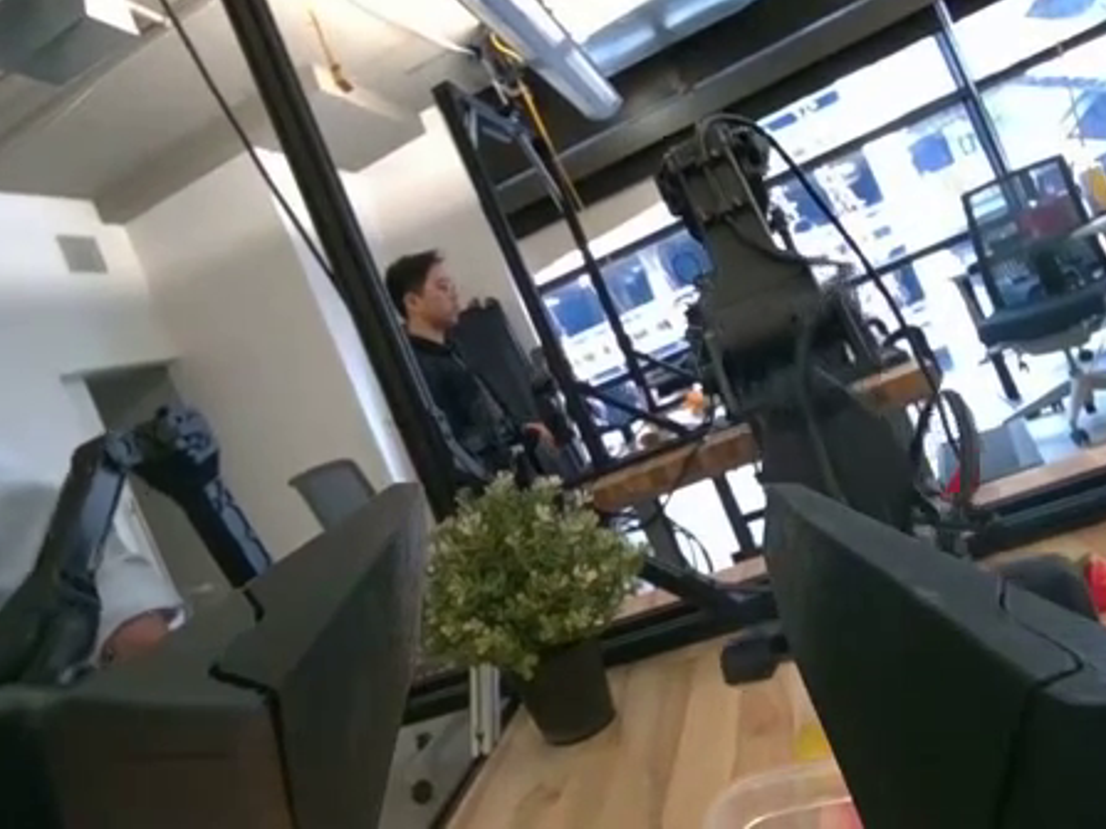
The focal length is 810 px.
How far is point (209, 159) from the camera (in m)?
4.096
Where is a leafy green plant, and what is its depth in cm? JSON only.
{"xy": [530, 567], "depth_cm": 62.8}
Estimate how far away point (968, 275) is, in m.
3.796
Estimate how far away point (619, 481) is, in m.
1.863
